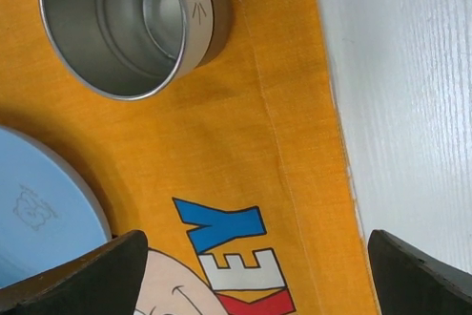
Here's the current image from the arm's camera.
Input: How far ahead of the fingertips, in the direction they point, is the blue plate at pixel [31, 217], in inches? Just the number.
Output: 5.0
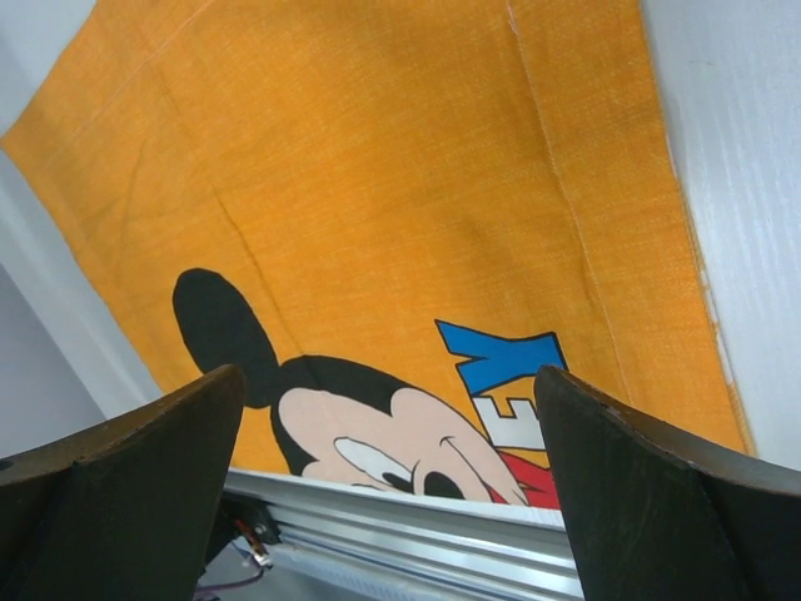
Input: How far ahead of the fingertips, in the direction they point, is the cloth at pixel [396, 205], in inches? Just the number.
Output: 5.5
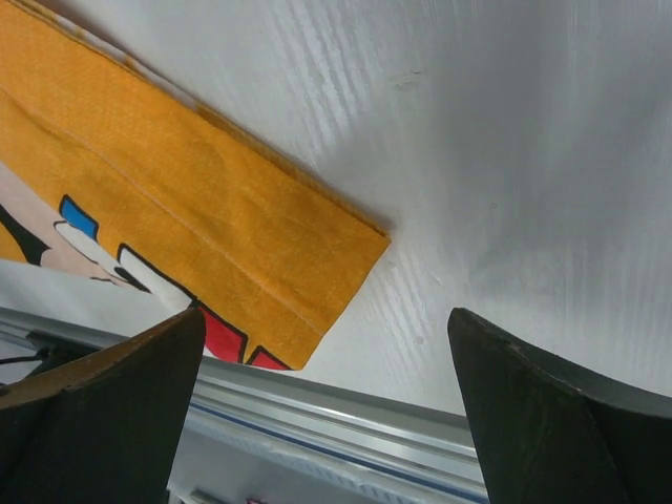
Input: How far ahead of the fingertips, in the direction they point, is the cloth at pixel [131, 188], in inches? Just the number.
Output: 2.2
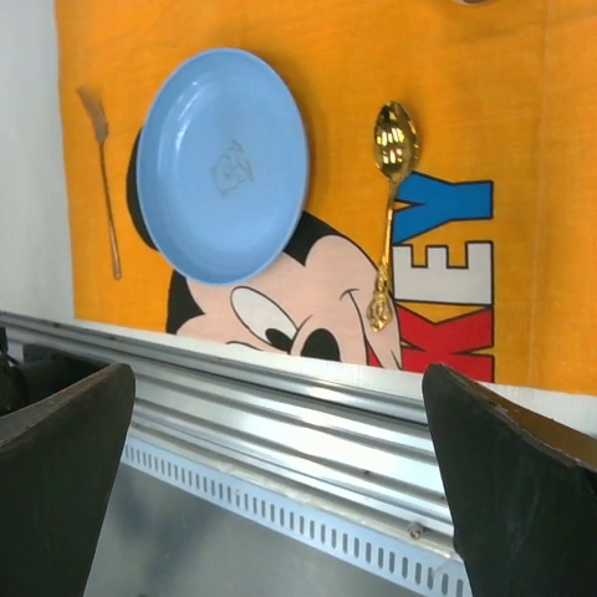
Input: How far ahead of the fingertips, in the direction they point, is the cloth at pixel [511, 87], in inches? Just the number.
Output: 8.5
